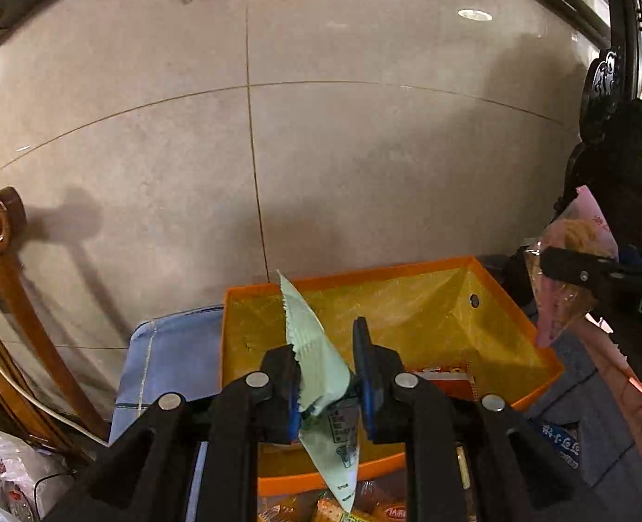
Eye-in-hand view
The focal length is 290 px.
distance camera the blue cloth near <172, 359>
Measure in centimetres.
The camera is 35.9 centimetres from the blue cloth near <172, 359>.
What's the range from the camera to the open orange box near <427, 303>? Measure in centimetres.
It's about 39.2 centimetres away.
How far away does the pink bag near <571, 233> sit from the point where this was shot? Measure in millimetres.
Roughly 140 millimetres from the viewpoint.
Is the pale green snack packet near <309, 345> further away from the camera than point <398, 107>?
No.
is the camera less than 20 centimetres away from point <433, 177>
No.
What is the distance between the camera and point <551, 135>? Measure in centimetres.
It's about 33.8 centimetres away.
